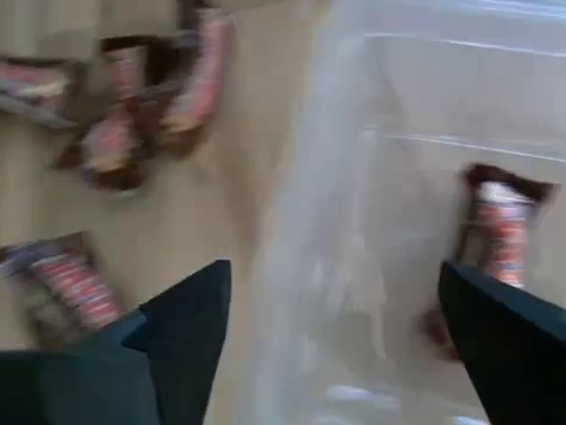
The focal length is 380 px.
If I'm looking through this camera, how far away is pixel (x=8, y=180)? 8.9 inches
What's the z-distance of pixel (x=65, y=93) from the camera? 8.7 inches
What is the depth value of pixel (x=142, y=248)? 8.0 inches
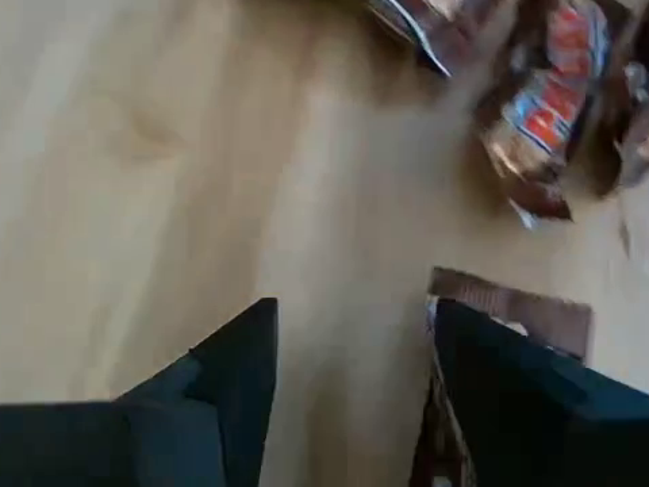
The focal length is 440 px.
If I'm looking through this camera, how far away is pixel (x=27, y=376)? 4.4 inches
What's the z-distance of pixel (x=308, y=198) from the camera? 5.3 inches
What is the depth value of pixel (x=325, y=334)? 4.8 inches
